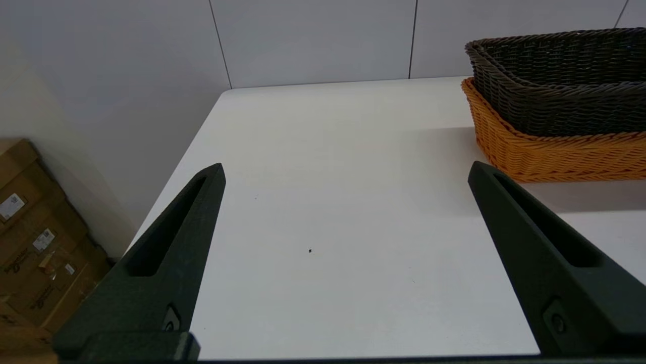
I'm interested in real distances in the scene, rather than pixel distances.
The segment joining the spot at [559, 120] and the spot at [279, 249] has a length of 35 centimetres.
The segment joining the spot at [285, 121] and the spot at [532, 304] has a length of 54 centimetres.
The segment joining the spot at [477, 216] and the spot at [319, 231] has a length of 19 centimetres.
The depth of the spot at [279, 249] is 37 centimetres.
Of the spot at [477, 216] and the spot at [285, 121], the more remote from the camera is the spot at [285, 121].
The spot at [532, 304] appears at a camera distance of 9 centimetres.
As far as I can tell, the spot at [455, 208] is 41 centimetres from the camera.
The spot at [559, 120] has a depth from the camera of 37 centimetres.
